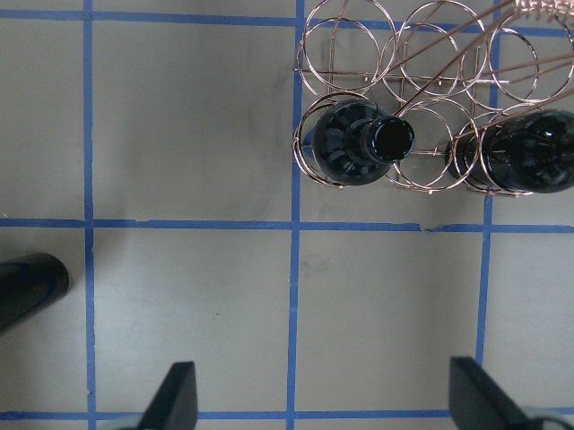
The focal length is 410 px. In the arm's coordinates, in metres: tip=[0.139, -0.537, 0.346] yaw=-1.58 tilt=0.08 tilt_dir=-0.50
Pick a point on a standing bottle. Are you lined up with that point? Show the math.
Standing bottle: at (348, 148)
Going straight down, the gripper lands at: (289, 257)
Offset right in the picture ≈ 0.037 m
Offset up in the picture ≈ 0.104 m
Picture right, in the arm's axes = (cos(yaw), sin(yaw)) = (cos(-1.58), sin(-1.58)) = (-0.009, -1.000)
Picture up, in the arm's axes = (-sin(yaw), cos(yaw)) = (1.000, -0.009)
Move = offset right × picture right + offset up × picture up = 0.037 × (-0.009, -1.000) + 0.104 × (1.000, -0.009) = (0.104, -0.038) m
Target = tip + move = (0.139, -0.537) + (0.104, -0.038) = (0.243, -0.575) m
Distance to move = √(0.104² + (-0.038)²) = 0.111 m
Lined up (within 0.02 m)? 0.111 ≥ 0.02, so no
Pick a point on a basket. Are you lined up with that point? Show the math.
Basket: at (421, 55)
Going straight down, the gripper lands at: (289, 257)
Offset right in the picture ≈ 0.161 m
Offset up in the picture ≈ 0.240 m
Picture right, in the arm's axes = (cos(yaw), sin(yaw)) = (cos(-1.58), sin(-1.58)) = (-0.009, -1.000)
Picture up, in the arm's axes = (-sin(yaw), cos(yaw)) = (1.000, -0.009)
Move = offset right × picture right + offset up × picture up = 0.161 × (-0.009, -1.000) + 0.240 × (1.000, -0.009) = (0.239, -0.163) m
Target = tip + move = (0.139, -0.537) + (0.239, -0.163) = (0.378, -0.700) m
Distance to move = √(0.239² + (-0.163)²) = 0.289 m
Lined up (within 0.02 m)? 0.289 ≥ 0.02, so no
